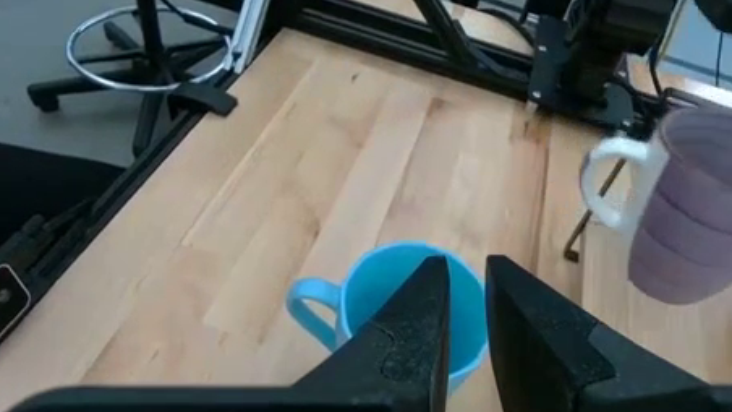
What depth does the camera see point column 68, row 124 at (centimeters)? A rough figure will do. 161 cm
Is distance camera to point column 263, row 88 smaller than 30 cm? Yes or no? No
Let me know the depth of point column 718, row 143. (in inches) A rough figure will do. 12 in
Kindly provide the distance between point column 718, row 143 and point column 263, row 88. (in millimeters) 421 mm
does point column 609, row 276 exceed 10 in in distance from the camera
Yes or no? Yes
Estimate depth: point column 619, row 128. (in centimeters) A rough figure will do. 57 cm
